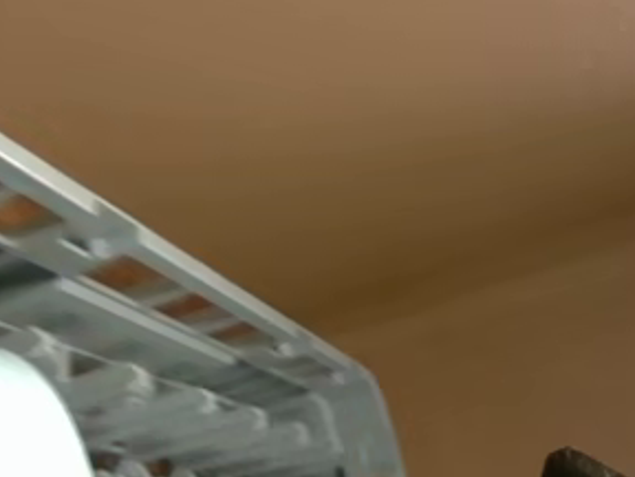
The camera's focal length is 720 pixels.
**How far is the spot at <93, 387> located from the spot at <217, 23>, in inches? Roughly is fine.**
Roughly 7 inches

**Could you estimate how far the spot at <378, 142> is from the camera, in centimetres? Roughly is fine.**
Roughly 44 centimetres

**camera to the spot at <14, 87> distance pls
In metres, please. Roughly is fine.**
Roughly 0.31 metres

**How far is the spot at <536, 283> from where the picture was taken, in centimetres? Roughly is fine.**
Roughly 70 centimetres

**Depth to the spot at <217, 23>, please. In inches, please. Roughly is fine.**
Roughly 12 inches

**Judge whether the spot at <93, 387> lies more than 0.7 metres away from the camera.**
No

